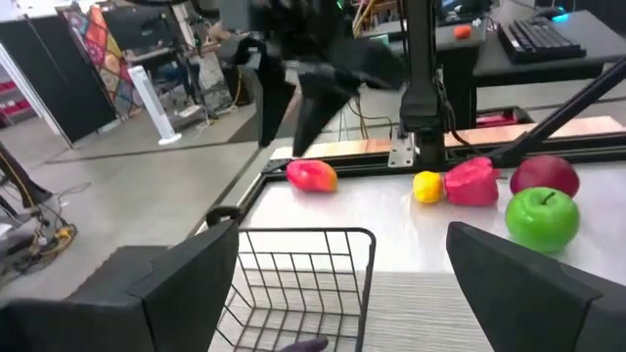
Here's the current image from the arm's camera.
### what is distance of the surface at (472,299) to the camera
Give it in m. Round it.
0.1

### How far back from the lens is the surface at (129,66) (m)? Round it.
3.4

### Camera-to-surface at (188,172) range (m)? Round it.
2.9

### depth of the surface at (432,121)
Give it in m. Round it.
0.6

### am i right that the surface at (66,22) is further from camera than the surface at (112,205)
yes

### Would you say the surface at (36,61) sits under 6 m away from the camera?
yes

